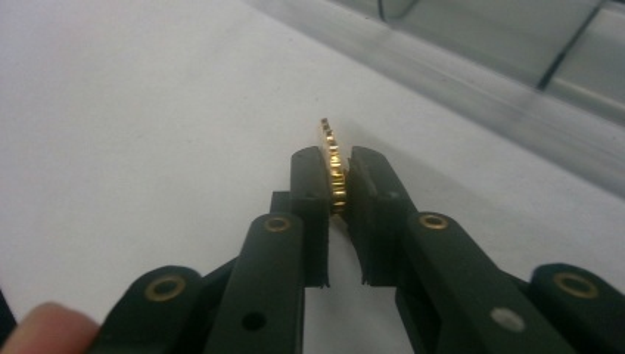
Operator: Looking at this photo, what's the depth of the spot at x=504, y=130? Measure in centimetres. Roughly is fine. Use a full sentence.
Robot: From where the picture was taken, the spot at x=504, y=130 is about 11 centimetres away.
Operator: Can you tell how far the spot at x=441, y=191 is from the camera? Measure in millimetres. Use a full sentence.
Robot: The spot at x=441, y=191 lies at roughly 105 millimetres from the camera.
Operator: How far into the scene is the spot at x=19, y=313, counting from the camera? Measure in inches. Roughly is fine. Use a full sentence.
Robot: Along the camera's viewing axis, the spot at x=19, y=313 is 5 inches out.
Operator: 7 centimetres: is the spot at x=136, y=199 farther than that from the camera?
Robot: Yes.
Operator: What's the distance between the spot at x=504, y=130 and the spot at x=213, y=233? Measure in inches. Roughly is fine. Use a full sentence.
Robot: The segment joining the spot at x=504, y=130 and the spot at x=213, y=233 has a length of 4 inches.
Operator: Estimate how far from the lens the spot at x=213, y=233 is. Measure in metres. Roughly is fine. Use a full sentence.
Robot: Looking through the camera, the spot at x=213, y=233 is about 0.12 metres away.
